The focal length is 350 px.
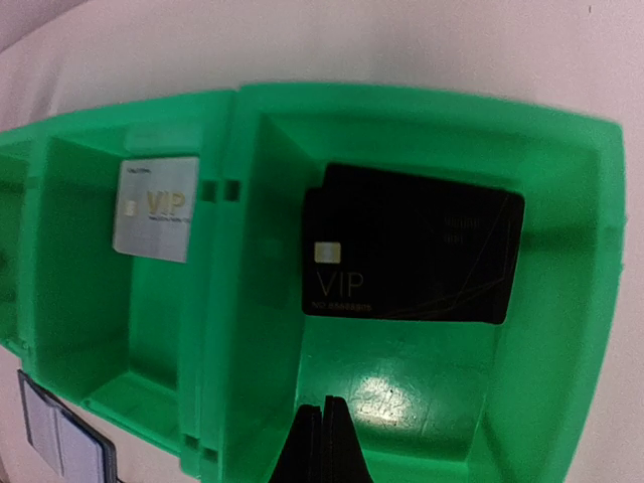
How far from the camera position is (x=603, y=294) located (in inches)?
3.18

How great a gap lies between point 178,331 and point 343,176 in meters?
0.141

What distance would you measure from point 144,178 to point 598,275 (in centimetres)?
22.1

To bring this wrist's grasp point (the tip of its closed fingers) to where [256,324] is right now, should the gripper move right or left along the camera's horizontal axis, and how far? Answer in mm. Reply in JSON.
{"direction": "left", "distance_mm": 22}

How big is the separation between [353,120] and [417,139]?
2.5cm

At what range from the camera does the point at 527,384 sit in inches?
4.55

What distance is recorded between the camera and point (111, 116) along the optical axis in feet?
0.450

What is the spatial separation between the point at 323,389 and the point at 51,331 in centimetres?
16.0

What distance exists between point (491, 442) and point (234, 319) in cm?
13.5

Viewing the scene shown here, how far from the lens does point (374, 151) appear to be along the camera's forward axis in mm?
137

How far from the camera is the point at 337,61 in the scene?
18.4cm

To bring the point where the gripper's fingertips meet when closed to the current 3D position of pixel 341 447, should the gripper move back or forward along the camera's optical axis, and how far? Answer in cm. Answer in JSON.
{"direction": "back", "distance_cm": 2.5}

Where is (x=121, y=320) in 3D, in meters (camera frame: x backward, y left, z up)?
(-0.208, 0.133, -0.054)

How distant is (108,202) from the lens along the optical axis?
19.2 cm

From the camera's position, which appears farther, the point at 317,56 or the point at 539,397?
the point at 317,56

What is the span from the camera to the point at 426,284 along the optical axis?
0.141 m

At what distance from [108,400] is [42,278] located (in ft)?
0.288

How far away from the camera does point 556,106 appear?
14.8 cm

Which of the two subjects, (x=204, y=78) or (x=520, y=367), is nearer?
(x=520, y=367)

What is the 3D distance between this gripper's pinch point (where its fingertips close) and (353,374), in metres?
0.083

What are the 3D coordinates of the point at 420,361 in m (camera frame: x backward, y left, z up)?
(-0.163, -0.053, -0.060)

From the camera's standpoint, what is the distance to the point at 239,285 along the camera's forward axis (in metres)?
0.114

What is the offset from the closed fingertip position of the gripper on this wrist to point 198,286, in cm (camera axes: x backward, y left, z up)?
(-2.2, 4.0, 3.7)

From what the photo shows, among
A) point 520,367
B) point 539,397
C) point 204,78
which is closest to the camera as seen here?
point 539,397

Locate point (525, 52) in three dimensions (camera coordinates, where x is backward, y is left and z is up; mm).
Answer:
(-153, -121, 109)

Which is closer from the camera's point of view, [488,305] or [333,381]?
[488,305]

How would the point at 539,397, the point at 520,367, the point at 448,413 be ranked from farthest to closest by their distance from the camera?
the point at 448,413 > the point at 520,367 > the point at 539,397
